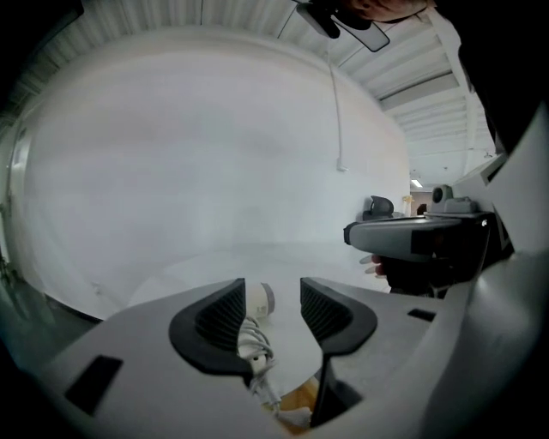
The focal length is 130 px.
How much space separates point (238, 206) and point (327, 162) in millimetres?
696

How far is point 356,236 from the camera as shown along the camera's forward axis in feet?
0.37

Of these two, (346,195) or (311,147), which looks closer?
(311,147)

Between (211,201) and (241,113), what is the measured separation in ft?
1.81

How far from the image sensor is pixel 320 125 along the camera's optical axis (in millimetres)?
816

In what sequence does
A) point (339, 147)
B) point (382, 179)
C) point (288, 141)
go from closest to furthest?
point (288, 141) < point (339, 147) < point (382, 179)

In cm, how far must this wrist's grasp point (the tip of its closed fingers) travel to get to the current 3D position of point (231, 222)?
59.9

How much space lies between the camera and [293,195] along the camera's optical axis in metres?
0.78

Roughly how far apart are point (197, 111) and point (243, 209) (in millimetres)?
630

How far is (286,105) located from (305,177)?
539 millimetres

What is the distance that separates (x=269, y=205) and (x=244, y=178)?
20.4 cm

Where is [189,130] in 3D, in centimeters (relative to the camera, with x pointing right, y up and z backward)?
(-45.1, 47.5, -54.3)

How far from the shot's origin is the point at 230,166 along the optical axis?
64.1 cm

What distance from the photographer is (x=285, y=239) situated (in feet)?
2.52

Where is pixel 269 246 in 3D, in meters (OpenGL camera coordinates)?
(-0.020, -0.160, -0.733)

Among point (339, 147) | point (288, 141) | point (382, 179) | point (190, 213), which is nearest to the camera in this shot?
point (190, 213)

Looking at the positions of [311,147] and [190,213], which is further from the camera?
[311,147]

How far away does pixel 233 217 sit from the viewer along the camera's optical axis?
0.67 metres

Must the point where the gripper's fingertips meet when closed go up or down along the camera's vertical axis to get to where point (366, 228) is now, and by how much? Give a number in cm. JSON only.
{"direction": "up", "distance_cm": 4.4}

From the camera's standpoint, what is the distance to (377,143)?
1096 mm

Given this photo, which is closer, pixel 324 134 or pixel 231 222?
pixel 231 222

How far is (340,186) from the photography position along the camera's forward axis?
0.91 m

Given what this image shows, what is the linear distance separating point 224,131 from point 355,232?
30.87 inches

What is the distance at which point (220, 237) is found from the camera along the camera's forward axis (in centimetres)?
64.7

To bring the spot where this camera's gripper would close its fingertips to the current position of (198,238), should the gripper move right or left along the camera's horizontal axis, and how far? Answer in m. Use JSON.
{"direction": "left", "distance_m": 0.394}

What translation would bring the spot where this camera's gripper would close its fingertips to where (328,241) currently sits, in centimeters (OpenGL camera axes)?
(39.2, -11.1, -78.3)

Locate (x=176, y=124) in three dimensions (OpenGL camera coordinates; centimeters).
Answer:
(-52.7, 51.4, -51.1)
